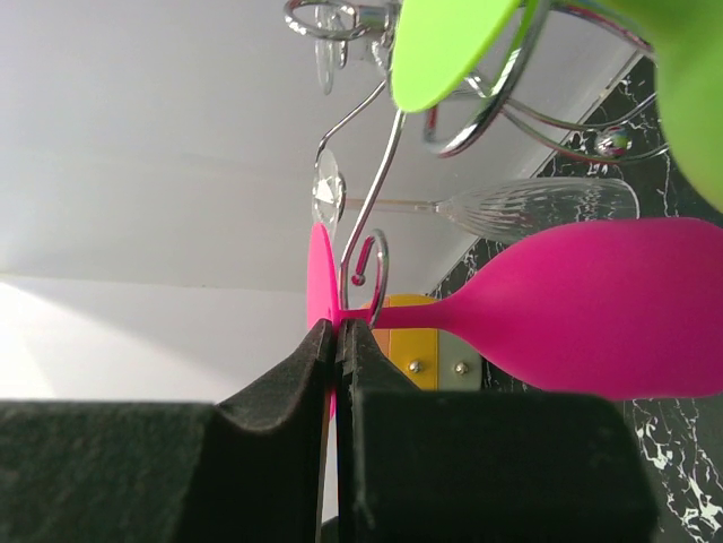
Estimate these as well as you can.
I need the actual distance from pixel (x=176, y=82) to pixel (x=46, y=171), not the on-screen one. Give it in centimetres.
29.5
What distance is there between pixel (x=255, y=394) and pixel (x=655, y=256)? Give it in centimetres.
16.2
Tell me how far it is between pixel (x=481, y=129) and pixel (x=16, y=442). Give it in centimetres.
8.5
